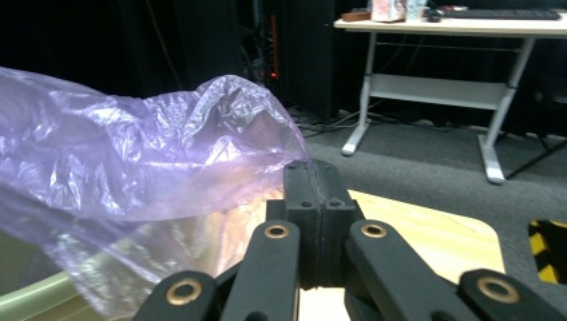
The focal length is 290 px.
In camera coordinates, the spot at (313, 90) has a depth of 1.84m.
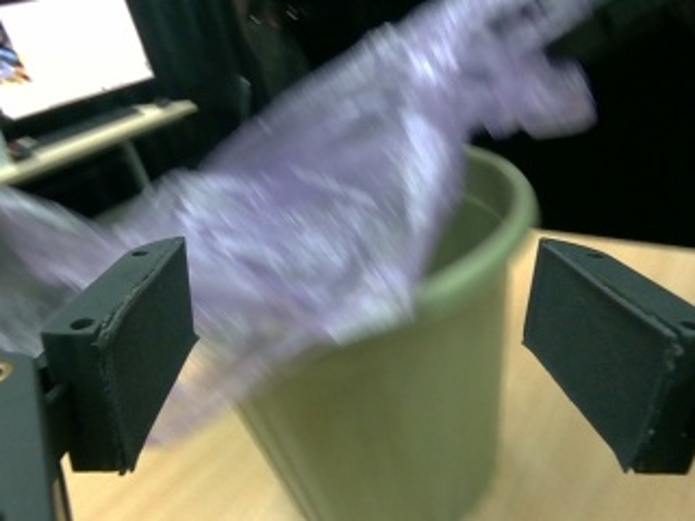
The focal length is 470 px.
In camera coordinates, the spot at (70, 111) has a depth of 1.80m.
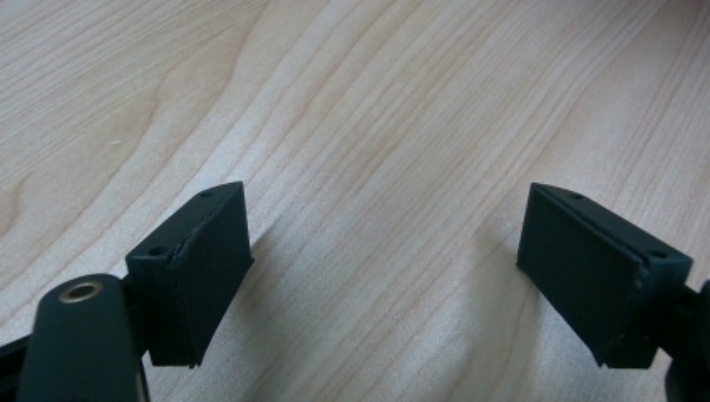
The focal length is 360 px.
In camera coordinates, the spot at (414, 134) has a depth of 0.12m.
